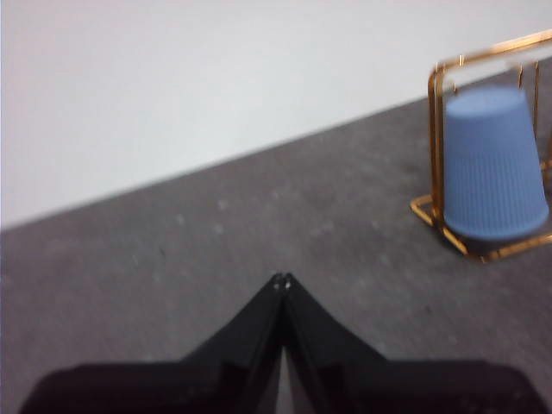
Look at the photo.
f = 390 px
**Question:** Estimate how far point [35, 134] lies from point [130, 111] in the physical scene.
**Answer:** About 0.16 m.

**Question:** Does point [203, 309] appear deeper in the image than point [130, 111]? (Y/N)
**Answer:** N.

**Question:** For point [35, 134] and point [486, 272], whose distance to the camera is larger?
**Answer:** Point [35, 134].

